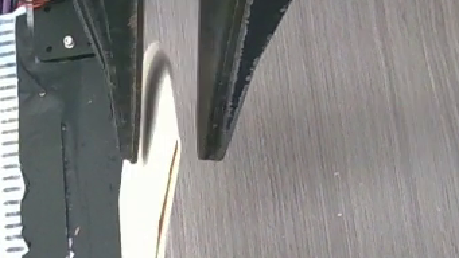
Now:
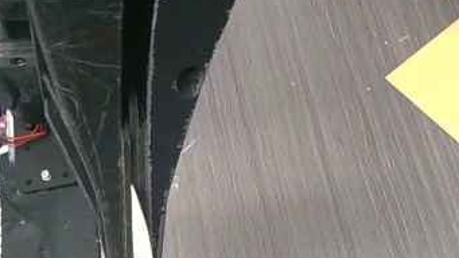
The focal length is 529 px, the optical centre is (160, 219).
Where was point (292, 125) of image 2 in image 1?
out of view
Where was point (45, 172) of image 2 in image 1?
[67, 39]
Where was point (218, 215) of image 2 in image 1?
[260, 96]
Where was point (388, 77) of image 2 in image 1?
out of view
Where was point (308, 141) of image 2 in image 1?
[368, 17]
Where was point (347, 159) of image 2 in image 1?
[410, 39]
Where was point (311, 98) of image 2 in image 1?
out of view
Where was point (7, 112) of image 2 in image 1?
out of view
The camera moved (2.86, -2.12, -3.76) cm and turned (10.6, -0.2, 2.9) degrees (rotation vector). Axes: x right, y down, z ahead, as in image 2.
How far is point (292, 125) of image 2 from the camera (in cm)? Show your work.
In image 1: out of view, so can't triangulate
Depth by eye ≈ 51.9 cm
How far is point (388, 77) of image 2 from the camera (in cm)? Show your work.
In image 1: out of view, so can't triangulate
Depth by eye ≈ 51.7 cm
